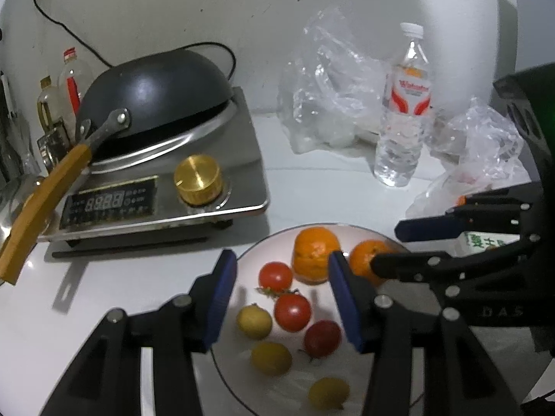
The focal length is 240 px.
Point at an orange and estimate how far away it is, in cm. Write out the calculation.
Position in the image: (315, 243)
Opposite edges: (301, 281), (325, 228)
Apparent size = √((325 − 301)² + (281 − 228)²) = 58 px
True size ≈ 4.6 cm
Depth = focal length × true size / apparent size = 240 × 4.6 / 58 = 19.0 cm
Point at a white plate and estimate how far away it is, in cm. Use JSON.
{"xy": [267, 396], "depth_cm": 11.0}
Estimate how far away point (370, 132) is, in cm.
35.0
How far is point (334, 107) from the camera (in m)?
0.321
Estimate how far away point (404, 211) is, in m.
0.274
